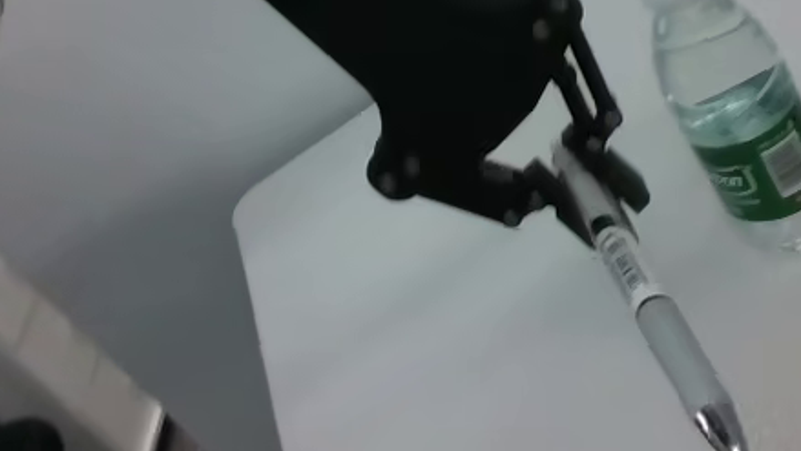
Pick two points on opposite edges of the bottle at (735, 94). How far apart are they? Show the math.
Physical size ≈ 5.7 cm
Edges: (680, 123), (787, 69)
Size in the image = sqrt((787 - 680)^2 + (123 - 69)^2) = 120 px
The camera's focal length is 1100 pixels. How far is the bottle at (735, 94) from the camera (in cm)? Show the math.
Depth = focal length * physical size / size in the image = 1100 * 5.7 / 120 = 52.2 cm
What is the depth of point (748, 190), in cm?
54.9
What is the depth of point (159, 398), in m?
1.019
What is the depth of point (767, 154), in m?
0.535
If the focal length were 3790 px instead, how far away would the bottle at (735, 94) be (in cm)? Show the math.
Depth = focal length * physical size / size in the image = 3790 * 5.7 / 120 = 180.0 cm
